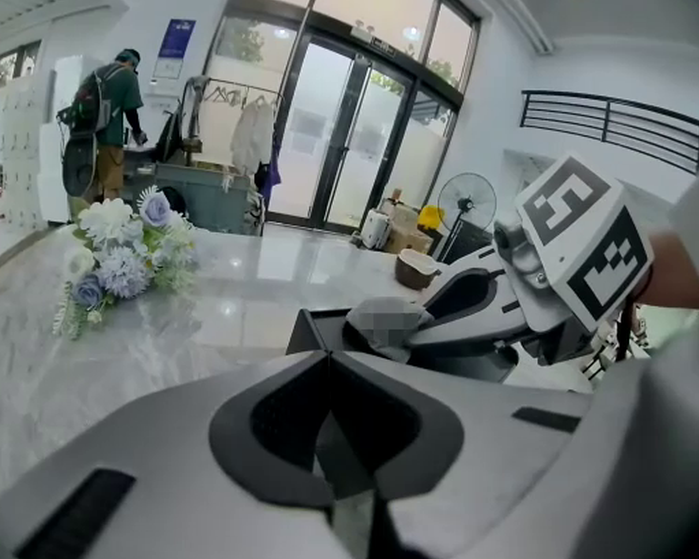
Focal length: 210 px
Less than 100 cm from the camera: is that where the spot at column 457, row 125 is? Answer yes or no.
no
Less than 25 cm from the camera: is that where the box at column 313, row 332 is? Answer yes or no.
yes
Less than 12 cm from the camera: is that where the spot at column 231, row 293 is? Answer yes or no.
no
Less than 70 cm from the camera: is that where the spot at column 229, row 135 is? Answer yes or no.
no
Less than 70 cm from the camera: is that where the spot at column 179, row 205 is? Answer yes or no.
no
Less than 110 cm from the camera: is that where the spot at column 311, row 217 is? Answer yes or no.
no
